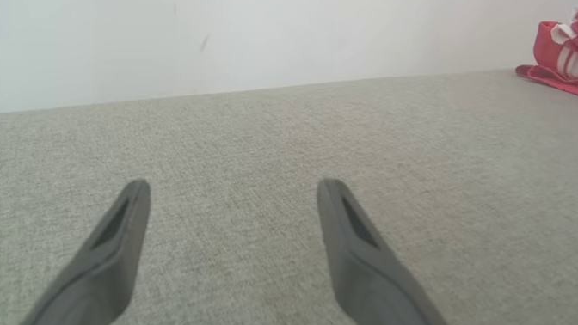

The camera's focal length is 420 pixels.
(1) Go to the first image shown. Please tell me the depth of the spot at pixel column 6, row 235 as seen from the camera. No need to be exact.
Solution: Approx. 132 millimetres.
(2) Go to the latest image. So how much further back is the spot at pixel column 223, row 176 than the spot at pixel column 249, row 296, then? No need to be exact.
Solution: Approx. 60 millimetres.
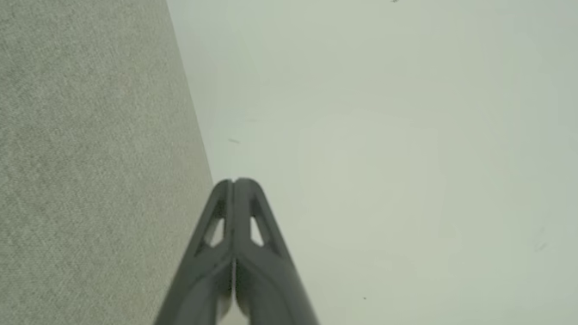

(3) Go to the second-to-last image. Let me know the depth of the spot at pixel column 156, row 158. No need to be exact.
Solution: Approx. 194 millimetres.
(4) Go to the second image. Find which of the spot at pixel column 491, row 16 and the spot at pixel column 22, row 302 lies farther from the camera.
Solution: The spot at pixel column 491, row 16.
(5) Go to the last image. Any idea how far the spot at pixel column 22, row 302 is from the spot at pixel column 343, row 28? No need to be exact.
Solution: Approx. 477 millimetres.
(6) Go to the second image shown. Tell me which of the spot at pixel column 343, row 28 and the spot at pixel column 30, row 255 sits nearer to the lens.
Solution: The spot at pixel column 30, row 255.
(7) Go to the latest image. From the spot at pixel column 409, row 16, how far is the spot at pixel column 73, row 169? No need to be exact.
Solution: Approx. 444 millimetres.
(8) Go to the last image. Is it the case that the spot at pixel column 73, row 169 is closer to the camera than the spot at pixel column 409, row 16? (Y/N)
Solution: Y.
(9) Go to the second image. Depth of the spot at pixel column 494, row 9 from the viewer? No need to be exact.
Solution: Approx. 523 millimetres.
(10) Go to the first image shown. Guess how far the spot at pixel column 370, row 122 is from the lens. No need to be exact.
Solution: Approx. 274 millimetres.
